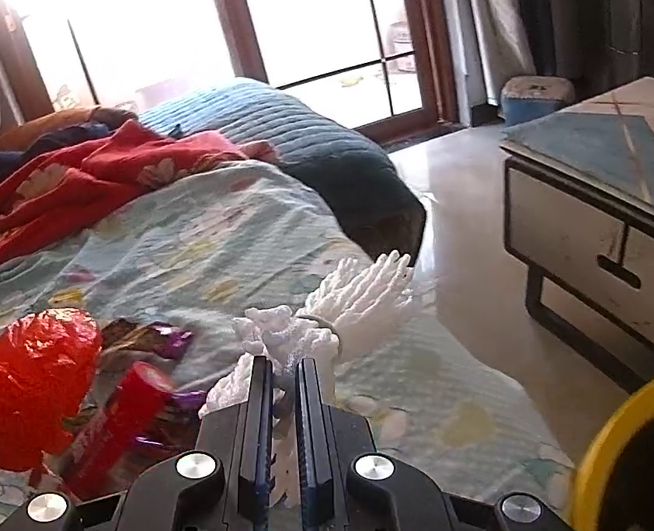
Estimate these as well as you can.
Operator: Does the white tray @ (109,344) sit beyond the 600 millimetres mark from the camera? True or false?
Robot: Can't see any white tray
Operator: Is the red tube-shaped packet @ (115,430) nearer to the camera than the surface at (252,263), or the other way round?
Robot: red tube-shaped packet @ (115,430)
